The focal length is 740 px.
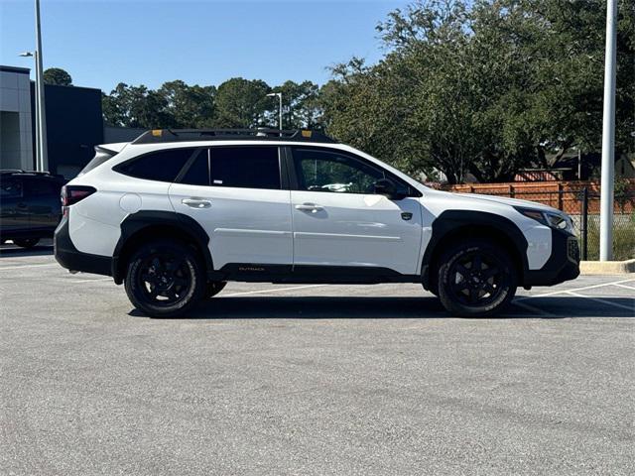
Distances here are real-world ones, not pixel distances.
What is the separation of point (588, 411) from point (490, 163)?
40499mm

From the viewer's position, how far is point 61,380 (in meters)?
5.66

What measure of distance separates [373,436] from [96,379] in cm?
239

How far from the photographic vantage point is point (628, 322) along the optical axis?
800cm

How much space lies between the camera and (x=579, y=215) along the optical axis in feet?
56.5

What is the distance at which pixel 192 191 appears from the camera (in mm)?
8039

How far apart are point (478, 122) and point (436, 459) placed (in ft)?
106

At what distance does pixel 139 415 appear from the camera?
4.84 meters

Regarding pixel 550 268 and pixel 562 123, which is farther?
pixel 562 123

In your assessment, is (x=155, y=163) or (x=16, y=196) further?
(x=16, y=196)

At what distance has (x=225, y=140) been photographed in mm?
8312

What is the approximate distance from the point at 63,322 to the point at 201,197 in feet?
6.62

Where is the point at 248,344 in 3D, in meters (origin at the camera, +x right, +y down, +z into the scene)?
(-0.64, 0.99, 6.88)

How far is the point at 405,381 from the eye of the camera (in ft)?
18.4

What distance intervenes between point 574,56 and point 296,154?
78.8 feet

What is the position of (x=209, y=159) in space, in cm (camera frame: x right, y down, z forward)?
(-119, -87, 820)

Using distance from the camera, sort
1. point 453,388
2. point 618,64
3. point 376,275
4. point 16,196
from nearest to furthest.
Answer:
point 453,388, point 376,275, point 16,196, point 618,64

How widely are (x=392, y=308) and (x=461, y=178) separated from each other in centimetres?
3485

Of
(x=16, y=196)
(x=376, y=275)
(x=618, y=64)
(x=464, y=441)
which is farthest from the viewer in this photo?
(x=618, y=64)

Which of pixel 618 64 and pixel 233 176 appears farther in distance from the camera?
pixel 618 64

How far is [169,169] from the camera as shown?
8211 mm

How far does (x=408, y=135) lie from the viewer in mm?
38844

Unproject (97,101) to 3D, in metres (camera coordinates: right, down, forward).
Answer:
(-13.25, -8.22, 44.66)
